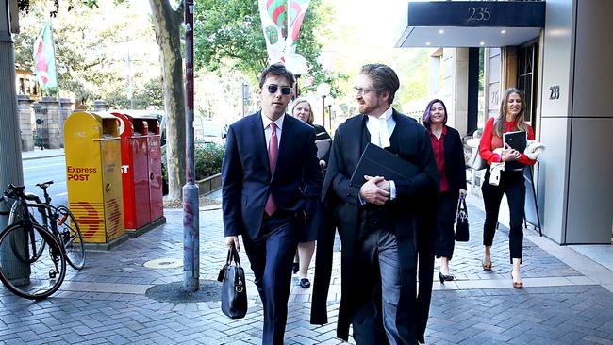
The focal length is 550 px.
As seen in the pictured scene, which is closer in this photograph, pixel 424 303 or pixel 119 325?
pixel 424 303

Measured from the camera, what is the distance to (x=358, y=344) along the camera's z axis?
3523 mm

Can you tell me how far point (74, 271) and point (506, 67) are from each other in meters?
9.27

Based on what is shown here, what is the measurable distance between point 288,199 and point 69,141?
180 inches

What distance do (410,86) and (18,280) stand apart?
206 ft

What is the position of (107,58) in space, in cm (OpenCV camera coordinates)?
(-1459, -831, 4000)

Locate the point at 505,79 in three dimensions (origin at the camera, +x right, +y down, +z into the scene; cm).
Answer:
(419, -195, 1150)

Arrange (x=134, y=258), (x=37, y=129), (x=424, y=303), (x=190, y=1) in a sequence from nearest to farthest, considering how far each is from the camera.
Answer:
(x=424, y=303), (x=190, y=1), (x=134, y=258), (x=37, y=129)

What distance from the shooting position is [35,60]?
84.9 feet

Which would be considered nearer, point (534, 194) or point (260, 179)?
point (260, 179)

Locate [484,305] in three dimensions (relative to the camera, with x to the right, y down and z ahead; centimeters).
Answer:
(165, 124, 506)

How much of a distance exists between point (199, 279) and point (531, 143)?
3820mm

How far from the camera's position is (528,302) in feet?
16.9

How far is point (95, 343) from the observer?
14.0 ft

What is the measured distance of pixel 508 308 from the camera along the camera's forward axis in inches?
196

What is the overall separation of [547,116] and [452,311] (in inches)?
164

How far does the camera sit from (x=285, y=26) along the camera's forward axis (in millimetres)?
11680

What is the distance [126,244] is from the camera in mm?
7781

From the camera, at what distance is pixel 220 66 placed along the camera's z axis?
23.3 metres

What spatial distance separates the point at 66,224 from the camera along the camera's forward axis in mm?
6594

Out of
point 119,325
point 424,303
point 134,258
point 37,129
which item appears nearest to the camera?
point 424,303

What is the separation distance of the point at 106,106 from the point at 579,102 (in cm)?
3728

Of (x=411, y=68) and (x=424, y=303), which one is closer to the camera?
(x=424, y=303)
